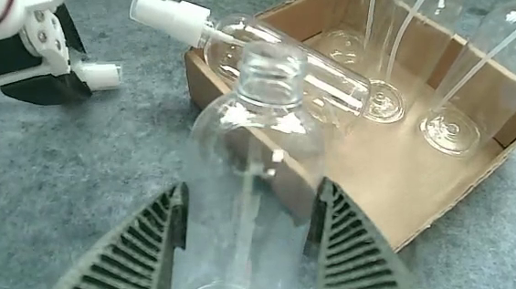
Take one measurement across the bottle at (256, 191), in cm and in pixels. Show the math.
Real span ≈ 3.9 cm
Edges: (186, 184), (315, 197)
Span in pixels = sqrt((315 - 186)^2 + (197 - 184)^2) = 130 px
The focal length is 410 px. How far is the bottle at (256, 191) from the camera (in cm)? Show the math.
Distance = focal length * real span / span in pixels = 410 * 3.9 / 130 = 12.3 cm
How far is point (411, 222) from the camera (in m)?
0.231
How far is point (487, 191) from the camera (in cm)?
24.7
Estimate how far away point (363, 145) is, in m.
0.261
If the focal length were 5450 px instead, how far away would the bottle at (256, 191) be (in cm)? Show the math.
Distance = focal length * real span / span in pixels = 5450 * 3.9 / 130 = 163.5 cm
